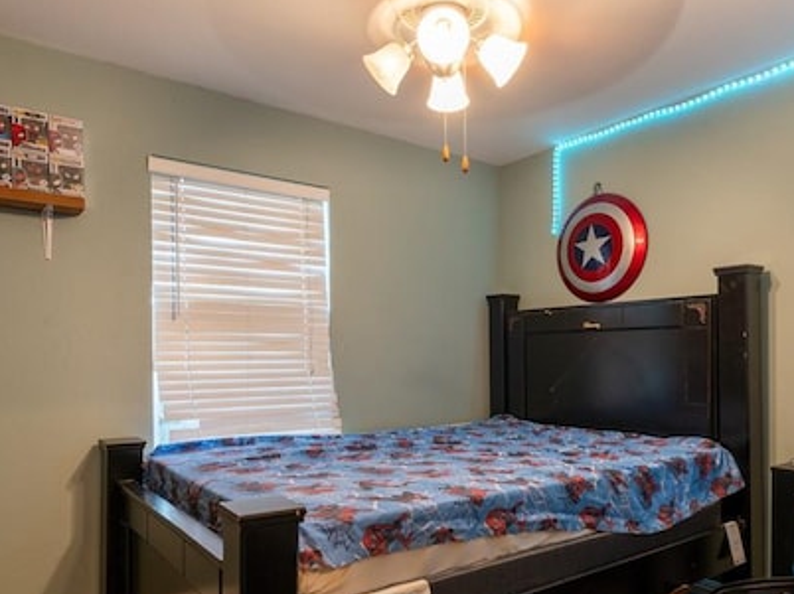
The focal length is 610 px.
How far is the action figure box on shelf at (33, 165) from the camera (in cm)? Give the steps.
Edges: (29, 147), (29, 189)
Real span ≈ 16.2 cm
Span in the image = 189 - 147 = 42 px
Distance from the camera = focal length × real span / span in the image = 610 × 16.2 / 42 = 235.3 cm
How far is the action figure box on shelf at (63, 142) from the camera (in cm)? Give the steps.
Edges: (65, 117), (65, 162)
Real span ≈ 18.2 cm
Span in the image = 162 - 117 = 45 px
Distance from the camera = focal length × real span / span in the image = 610 × 18.2 / 45 = 246.7 cm
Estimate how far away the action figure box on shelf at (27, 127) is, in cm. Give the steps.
Edges: (30, 109), (30, 148)
Real span ≈ 15.1 cm
Span in the image = 148 - 109 = 39 px
Distance from the camera = focal length × real span / span in the image = 610 × 15.1 / 39 = 236.2 cm
